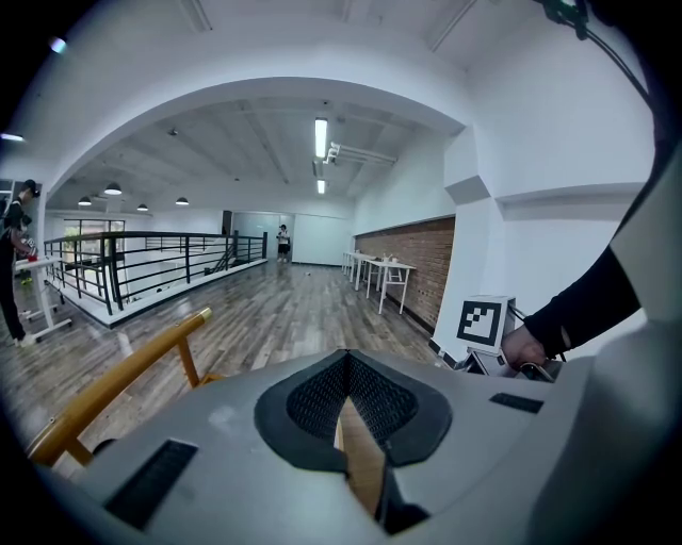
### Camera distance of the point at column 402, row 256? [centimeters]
274 cm

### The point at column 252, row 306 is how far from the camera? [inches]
82 in

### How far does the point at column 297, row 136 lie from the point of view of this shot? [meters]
2.85 m

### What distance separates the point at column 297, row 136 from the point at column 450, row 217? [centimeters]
346 cm

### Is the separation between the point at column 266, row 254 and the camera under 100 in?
no

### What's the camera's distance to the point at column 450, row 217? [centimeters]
164 cm

